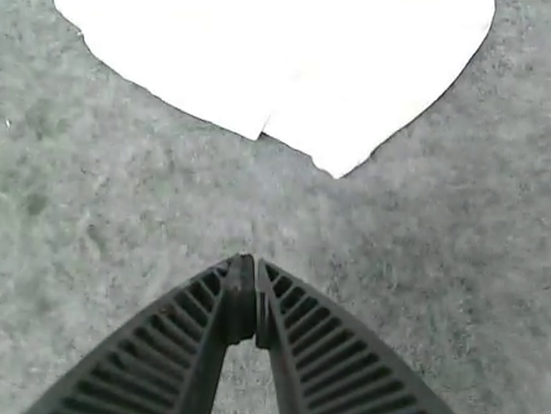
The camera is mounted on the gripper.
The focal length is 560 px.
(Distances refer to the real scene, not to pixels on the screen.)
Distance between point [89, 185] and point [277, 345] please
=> 153 millimetres
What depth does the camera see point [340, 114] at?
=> 247 millimetres
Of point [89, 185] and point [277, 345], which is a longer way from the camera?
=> Point [89, 185]
